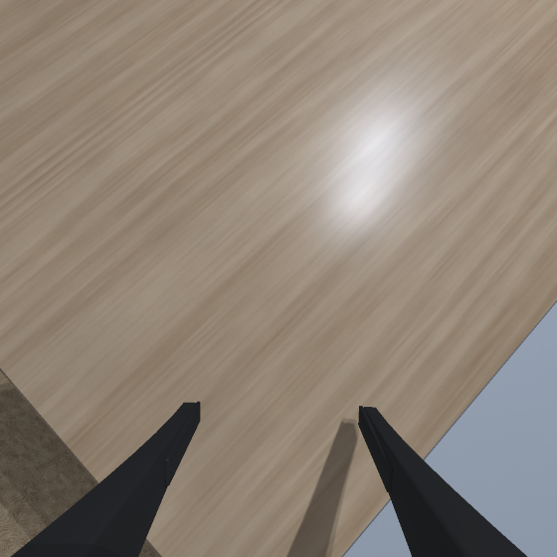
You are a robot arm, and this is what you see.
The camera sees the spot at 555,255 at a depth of 154 mm.
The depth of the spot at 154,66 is 162 mm.
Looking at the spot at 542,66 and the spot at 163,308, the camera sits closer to the spot at 163,308.
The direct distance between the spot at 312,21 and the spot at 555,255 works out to 174 mm.
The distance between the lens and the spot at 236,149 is 156 mm.
